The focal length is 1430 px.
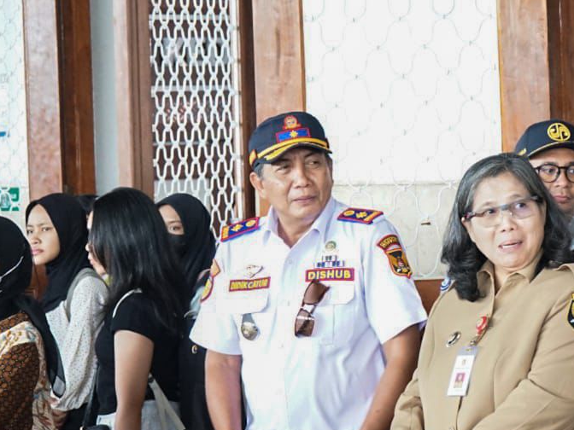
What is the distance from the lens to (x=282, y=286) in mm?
3220

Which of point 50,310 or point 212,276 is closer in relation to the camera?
point 212,276

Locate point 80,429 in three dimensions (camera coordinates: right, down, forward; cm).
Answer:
(-56, 58, 396)

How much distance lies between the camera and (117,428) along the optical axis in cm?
363

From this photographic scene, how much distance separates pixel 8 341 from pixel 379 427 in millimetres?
947

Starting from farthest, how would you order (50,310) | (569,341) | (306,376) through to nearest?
(50,310), (306,376), (569,341)

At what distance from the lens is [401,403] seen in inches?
113

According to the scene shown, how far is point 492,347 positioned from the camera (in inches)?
106

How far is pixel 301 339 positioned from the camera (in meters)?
3.16

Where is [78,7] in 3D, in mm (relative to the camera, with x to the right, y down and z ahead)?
(-961, -960, 6616)

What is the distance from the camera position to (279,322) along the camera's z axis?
320 centimetres

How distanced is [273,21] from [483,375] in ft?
6.66

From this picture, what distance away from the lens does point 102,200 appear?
12.5ft

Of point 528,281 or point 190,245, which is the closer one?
point 528,281

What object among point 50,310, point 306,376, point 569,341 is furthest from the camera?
point 50,310

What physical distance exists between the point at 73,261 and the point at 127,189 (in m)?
0.43

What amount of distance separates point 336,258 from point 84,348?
1045 millimetres

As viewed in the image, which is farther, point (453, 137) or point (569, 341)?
point (453, 137)

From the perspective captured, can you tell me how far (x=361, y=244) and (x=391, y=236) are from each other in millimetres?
79

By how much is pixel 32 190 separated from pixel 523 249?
166 inches

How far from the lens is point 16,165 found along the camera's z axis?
6820 mm

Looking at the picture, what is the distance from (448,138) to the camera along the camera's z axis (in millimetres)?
4459

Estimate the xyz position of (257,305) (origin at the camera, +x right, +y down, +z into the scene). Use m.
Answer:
(-0.07, 0.20, 3.23)
